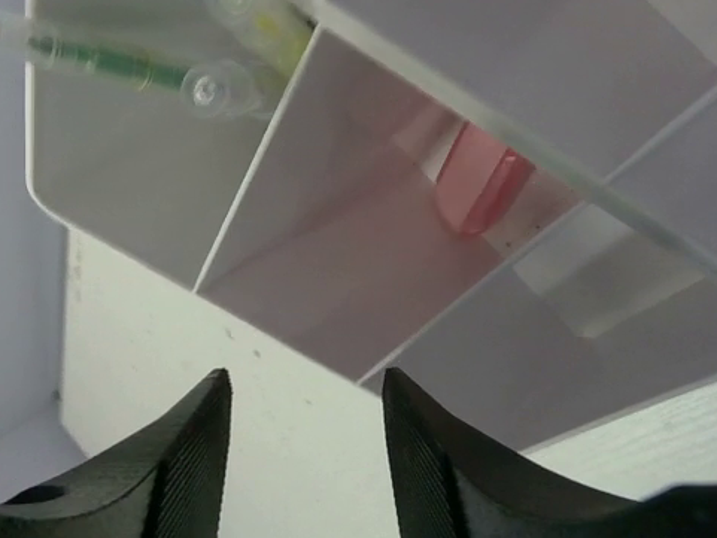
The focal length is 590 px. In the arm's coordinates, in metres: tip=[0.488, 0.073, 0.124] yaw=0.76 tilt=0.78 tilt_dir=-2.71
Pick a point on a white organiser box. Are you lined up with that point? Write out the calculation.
White organiser box: pixel (608, 51)
Going straight down, the gripper lands at: (516, 216)
Offset right in the image ≈ 0.031 m
Offset up in the image ≈ 0.072 m
Image right, in the arm's axes = (cos(yaw), sin(yaw)) = (cos(0.76), sin(0.76)) = (0.725, 0.689)
Image up, in the arm's axes = (-sin(yaw), cos(yaw)) = (-0.689, 0.725)
Move = offset right * image right + offset up * image up = 0.031 * (0.725, 0.689) + 0.072 * (-0.689, 0.725) = (-0.027, 0.074) m
Goal = tip + move = (0.488, 0.073) + (-0.027, 0.074) = (0.461, 0.147) m
Distance to move = sqrt((-0.027)^2 + 0.074^2) = 0.079 m
Lined up (within 0.02 m)? 0.079 >= 0.02, so no
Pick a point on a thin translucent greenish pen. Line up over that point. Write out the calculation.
Thin translucent greenish pen: pixel (142, 69)
Going straight down, the gripper lands at: (516, 216)
Offset right in the image ≈ -0.047 m
Offset up in the image ≈ 0.067 m
Image right, in the arm's axes = (cos(yaw), sin(yaw)) = (cos(0.76), sin(0.76)) = (0.725, 0.689)
Image up, in the arm's axes = (-sin(yaw), cos(yaw)) = (-0.689, 0.725)
Move = offset right * image right + offset up * image up = -0.047 * (0.725, 0.689) + 0.067 * (-0.689, 0.725) = (-0.080, 0.016) m
Goal = tip + move = (0.488, 0.073) + (-0.080, 0.016) = (0.408, 0.089) m
Distance to move = sqrt((-0.080)^2 + 0.016^2) = 0.082 m
Lined up to begin with (within 0.02 m)? 0.082 >= 0.02, so no
